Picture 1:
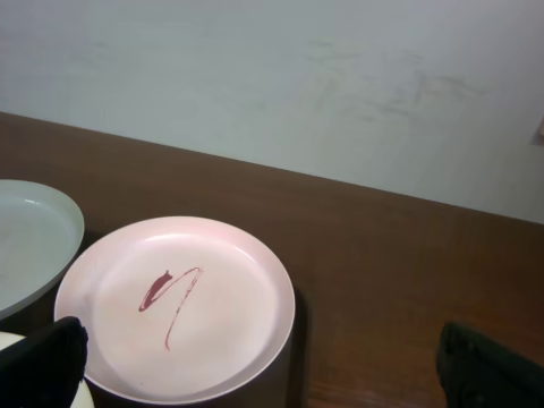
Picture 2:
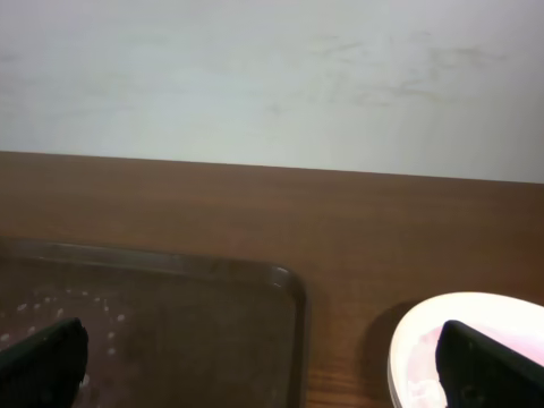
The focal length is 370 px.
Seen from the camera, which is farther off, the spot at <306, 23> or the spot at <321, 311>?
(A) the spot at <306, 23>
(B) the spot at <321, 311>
A
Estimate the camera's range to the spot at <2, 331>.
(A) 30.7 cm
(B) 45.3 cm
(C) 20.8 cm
A
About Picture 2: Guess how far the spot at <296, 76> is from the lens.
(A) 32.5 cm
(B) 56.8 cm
B
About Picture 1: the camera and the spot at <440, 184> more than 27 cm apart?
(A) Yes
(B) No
A
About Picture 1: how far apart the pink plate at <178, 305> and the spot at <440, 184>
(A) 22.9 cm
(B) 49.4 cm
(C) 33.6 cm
B
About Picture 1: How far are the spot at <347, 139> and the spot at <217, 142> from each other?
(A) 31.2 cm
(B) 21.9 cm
B
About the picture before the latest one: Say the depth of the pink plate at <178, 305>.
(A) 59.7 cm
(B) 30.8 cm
B
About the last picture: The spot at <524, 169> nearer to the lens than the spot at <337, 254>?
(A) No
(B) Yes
A
